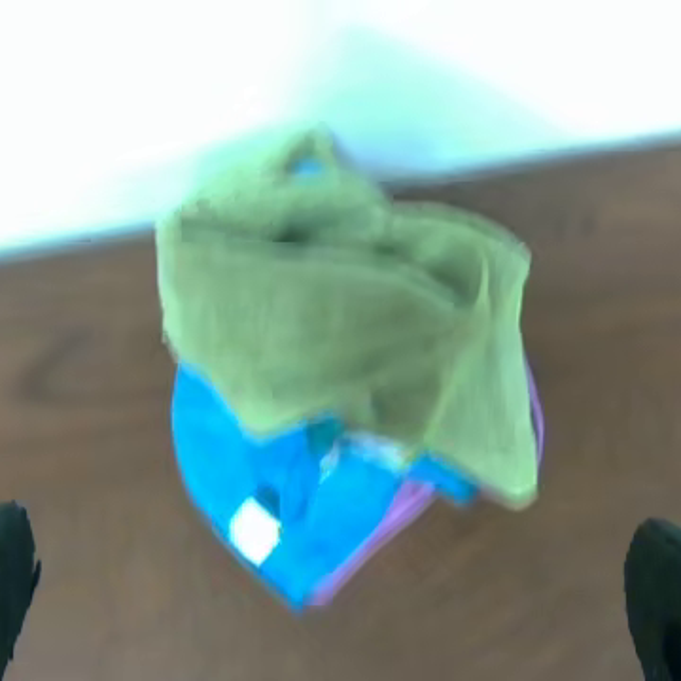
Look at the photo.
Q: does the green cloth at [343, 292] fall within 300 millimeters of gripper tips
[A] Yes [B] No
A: A
